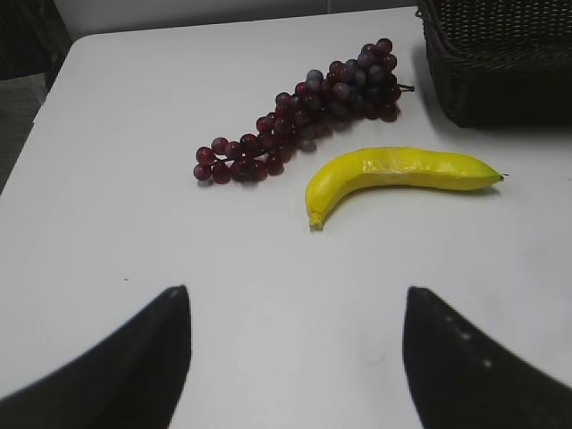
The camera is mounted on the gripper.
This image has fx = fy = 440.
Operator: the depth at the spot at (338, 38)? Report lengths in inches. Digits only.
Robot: 22.8
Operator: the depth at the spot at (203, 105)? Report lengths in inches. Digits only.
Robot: 20.3
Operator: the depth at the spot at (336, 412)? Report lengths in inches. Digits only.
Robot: 11.7
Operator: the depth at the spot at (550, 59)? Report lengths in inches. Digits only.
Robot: 14.8
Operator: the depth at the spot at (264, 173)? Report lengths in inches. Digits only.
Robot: 17.1
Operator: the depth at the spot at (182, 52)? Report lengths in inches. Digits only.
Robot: 23.2
